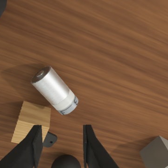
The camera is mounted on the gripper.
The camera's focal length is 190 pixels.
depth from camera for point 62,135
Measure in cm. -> 25.3cm
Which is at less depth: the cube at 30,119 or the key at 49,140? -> the cube
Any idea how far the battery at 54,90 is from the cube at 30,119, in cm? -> 4.3cm
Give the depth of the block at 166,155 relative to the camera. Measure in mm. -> 246mm
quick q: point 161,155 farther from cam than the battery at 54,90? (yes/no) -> yes
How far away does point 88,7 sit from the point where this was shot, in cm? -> 17.3cm
